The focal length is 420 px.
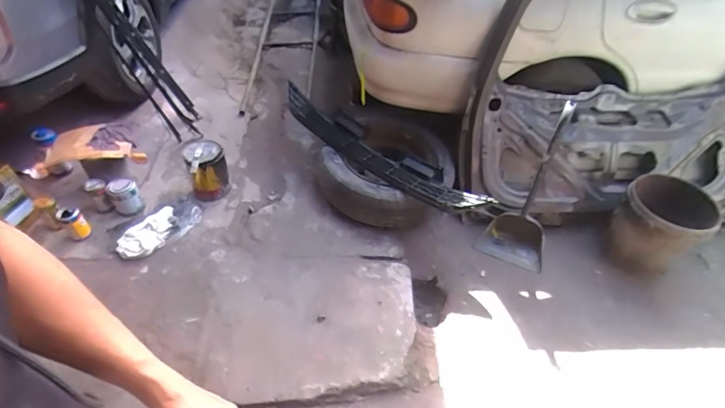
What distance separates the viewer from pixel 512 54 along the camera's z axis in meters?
1.577

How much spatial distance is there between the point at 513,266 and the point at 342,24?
1.645 meters

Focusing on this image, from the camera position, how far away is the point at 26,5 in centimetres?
157.3

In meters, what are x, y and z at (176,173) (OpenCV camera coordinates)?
(-0.850, -0.142, 1.903)

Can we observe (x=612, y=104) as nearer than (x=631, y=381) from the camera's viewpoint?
No

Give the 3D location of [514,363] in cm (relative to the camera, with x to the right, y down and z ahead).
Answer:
(52.8, 55.2, 144.1)

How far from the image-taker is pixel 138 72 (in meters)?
1.879

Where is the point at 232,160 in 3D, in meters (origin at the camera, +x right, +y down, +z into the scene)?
(-0.601, -0.200, 1.928)

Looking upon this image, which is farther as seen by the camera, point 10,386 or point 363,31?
point 363,31

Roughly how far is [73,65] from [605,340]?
7.743 feet

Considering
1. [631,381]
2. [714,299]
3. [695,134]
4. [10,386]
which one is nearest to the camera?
[10,386]

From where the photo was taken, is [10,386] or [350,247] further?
[350,247]

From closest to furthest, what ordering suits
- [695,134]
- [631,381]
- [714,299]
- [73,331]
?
1. [73,331]
2. [631,381]
3. [714,299]
4. [695,134]

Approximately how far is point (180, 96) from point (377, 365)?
5.138 feet

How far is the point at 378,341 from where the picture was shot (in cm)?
136.6

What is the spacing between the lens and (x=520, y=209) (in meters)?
1.696

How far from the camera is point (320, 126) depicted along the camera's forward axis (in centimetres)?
177.9

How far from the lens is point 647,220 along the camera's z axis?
1.470 metres

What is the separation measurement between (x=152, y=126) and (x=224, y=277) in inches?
38.78

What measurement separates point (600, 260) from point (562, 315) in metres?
0.334

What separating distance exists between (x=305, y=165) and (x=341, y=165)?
0.303 m

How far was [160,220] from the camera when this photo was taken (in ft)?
5.369

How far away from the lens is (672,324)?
4.919 feet
